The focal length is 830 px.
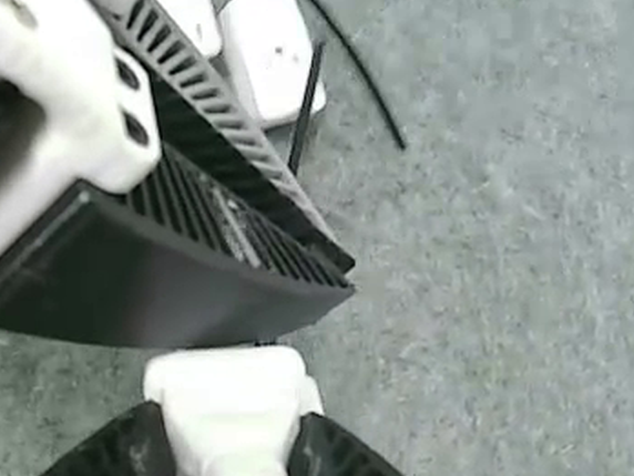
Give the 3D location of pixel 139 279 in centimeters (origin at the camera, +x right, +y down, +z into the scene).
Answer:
(-2.5, 0.6, 11.7)

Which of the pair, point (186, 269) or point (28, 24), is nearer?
point (28, 24)

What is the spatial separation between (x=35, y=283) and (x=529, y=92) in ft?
1.114

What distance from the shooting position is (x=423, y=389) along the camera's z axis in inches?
13.83

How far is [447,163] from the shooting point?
1.239 ft

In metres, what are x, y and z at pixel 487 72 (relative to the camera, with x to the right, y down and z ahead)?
(0.078, -0.076, 0.397)

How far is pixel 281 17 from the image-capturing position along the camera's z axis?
0.310 metres

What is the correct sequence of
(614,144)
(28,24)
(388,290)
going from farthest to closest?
(614,144) > (388,290) > (28,24)

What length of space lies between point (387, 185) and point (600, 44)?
151mm

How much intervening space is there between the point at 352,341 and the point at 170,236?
9.07 inches

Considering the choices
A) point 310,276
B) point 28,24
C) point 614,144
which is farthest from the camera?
point 614,144

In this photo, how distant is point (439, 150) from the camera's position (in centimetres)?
37.6

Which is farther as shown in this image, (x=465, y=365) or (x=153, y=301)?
(x=465, y=365)

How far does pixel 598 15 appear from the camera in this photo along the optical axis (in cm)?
43.6

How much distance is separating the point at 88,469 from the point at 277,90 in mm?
213

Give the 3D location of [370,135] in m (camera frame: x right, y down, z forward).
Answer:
(0.023, -0.044, 0.361)

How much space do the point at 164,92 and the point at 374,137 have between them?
0.221 meters

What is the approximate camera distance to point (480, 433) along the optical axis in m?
0.361

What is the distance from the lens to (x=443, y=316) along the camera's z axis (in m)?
0.362

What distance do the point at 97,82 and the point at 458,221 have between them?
0.961 feet

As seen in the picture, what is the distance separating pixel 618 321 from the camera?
16.10 inches

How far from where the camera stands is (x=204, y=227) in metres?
0.130

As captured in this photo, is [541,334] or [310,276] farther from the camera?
[541,334]
